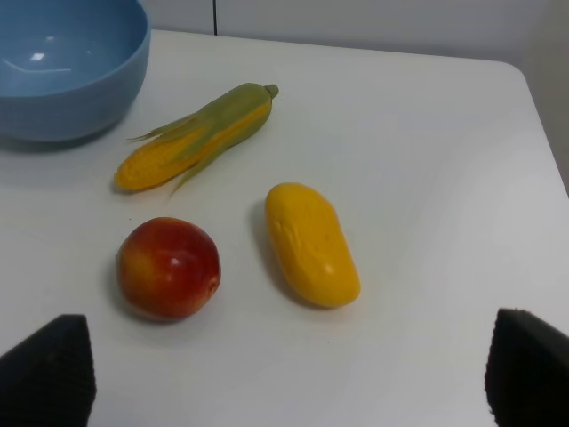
How far should the end effector advance along its axis to be level with the pomegranate at x=168, y=267 in cm? A rough figure will do.
Estimated 24 cm.
How much approach distance remains between the fingertips and the mango at x=312, y=245 in cm? A rough figure will do.
About 28 cm, forward only.
If the gripper were to line up with the mango at x=312, y=245, would it shift left or right?
Right.
left or right of the gripper, the pomegranate at x=168, y=267?
I'd say left.
